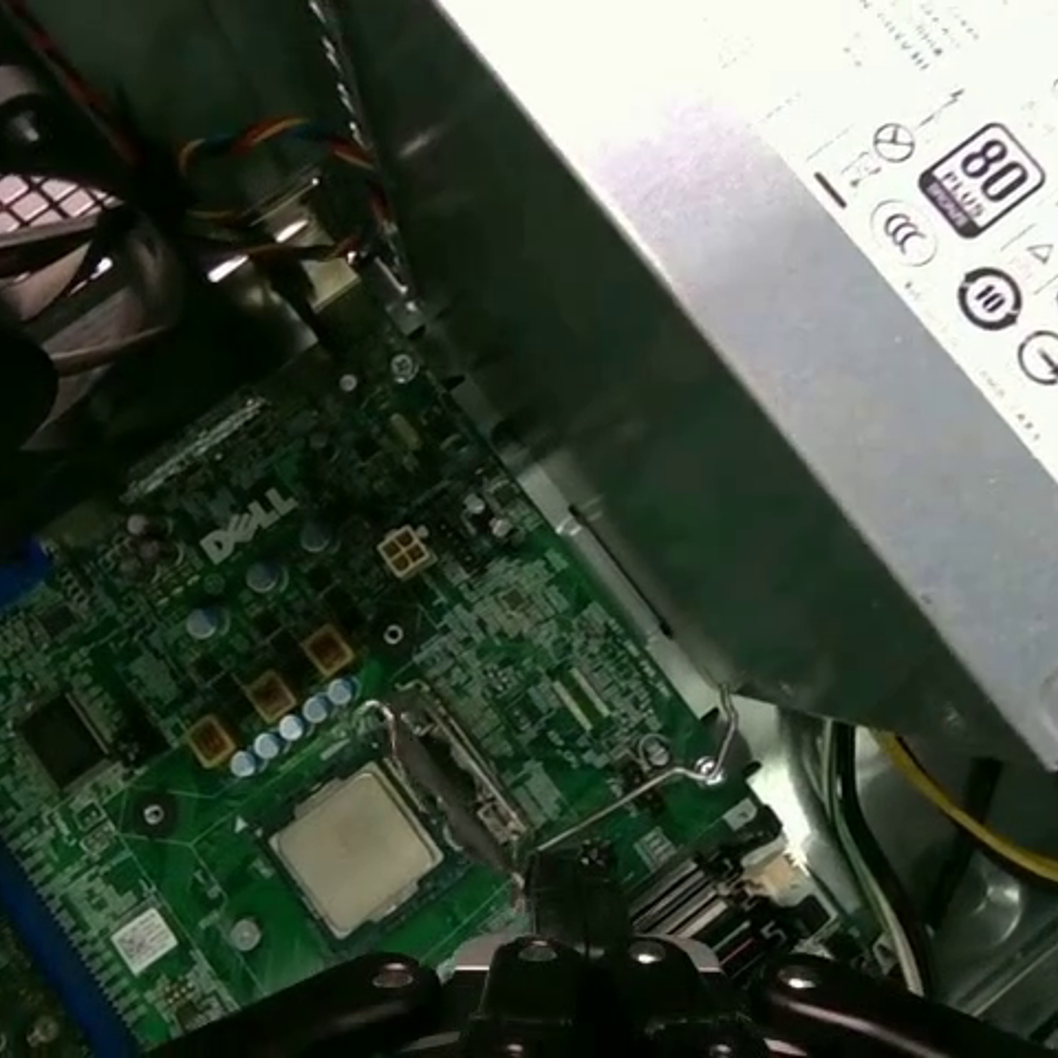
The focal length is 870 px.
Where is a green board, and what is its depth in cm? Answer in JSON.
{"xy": [239, 552], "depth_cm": 22.8}
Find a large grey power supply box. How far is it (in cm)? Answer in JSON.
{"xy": [845, 285], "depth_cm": 9.0}
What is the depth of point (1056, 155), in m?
0.092
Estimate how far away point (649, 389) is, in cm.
11.7
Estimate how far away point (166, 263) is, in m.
0.151
